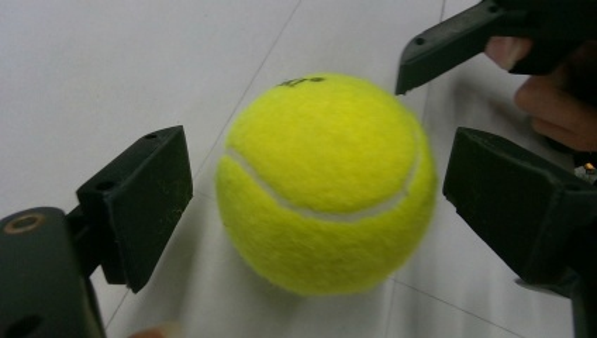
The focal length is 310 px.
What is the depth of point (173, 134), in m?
0.086
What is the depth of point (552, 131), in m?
0.167
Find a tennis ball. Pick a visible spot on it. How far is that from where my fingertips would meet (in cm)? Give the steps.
Where the fingertips would meet: at (312, 155), depth ≈ 10.8 cm
Tennis ball: at (325, 173), depth ≈ 6.8 cm
Ahead = object depth − fingertip depth = 6.8 − 10.8 = -4.0 cm
Right of the fingertips ≈ 0.1 cm
Down from the fingertips ≈ 0.6 cm
Distance = √(ahead² + right² + down²) = √((-4.0)² + 0.1² + 0.6²) = 4.0 cm
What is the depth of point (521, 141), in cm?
19.1
